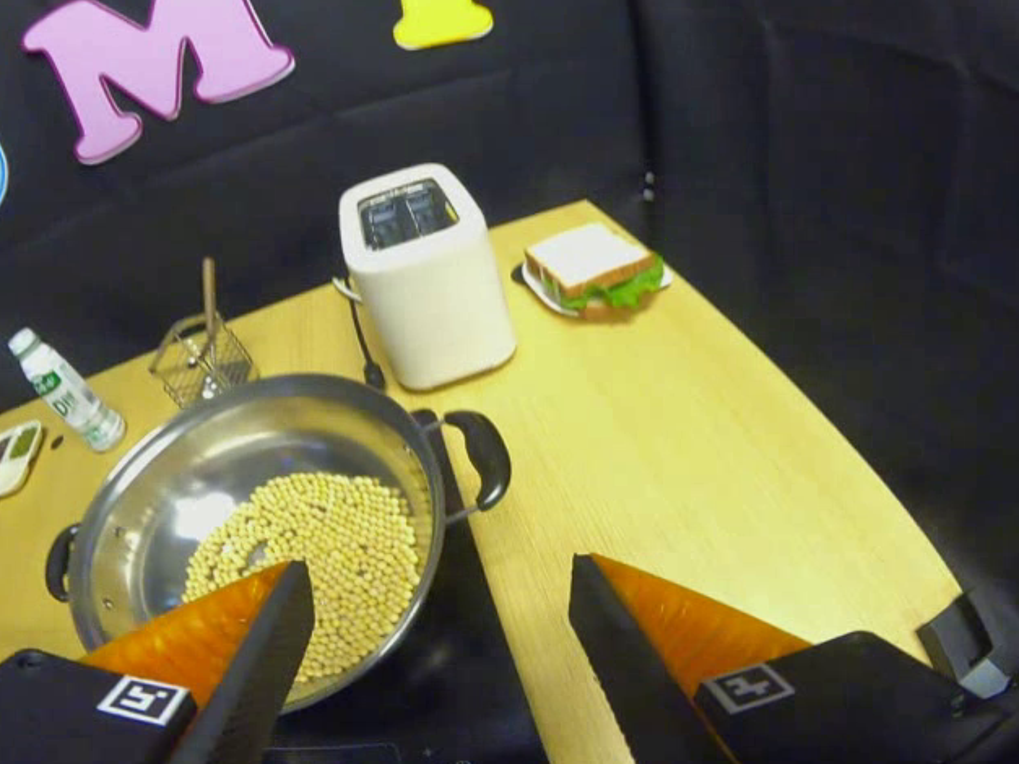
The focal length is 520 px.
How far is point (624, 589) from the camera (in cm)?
11.6
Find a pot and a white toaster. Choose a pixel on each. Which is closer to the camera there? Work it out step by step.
Pot: at (203, 478), depth: about 38.4 cm
White toaster: at (426, 283), depth: about 42.5 cm
Compare the depths: 38.4 < 42.5
Answer: pot
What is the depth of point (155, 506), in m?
0.361
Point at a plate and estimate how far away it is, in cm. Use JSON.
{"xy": [532, 282], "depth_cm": 58.4}
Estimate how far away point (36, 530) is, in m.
0.495
